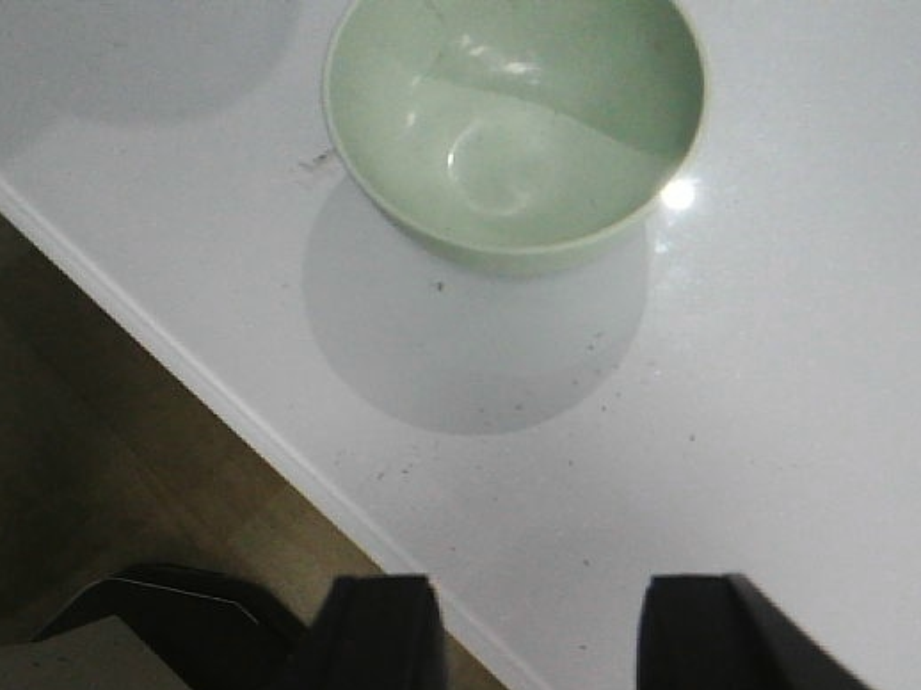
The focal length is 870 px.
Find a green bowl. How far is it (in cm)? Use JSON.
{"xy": [516, 132], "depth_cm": 35.3}
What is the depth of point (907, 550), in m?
0.32
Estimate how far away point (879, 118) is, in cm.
37.7
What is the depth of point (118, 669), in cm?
81.1
